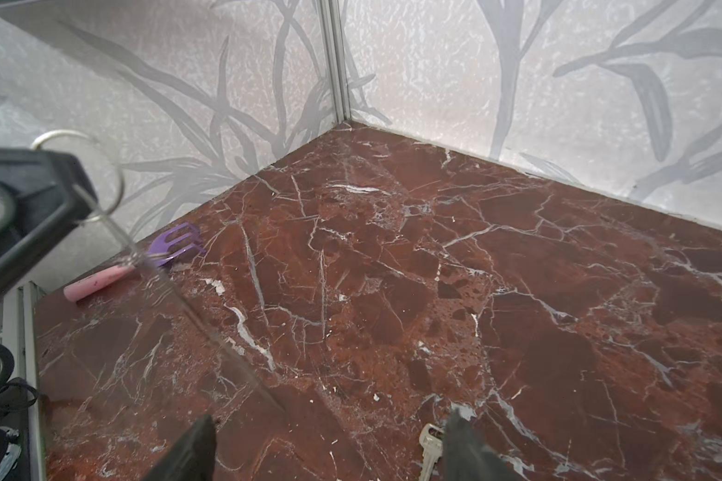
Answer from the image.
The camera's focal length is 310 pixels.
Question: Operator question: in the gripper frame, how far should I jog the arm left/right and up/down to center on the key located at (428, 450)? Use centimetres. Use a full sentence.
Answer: In the end effector's frame, pointing the fingers straight at the key located at (428, 450) calls for a shift of 9.1 cm to the right and 17.7 cm down.

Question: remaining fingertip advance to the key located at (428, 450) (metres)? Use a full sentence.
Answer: The approach depth from the fingertips to the key located at (428, 450) is about 0.105 m.

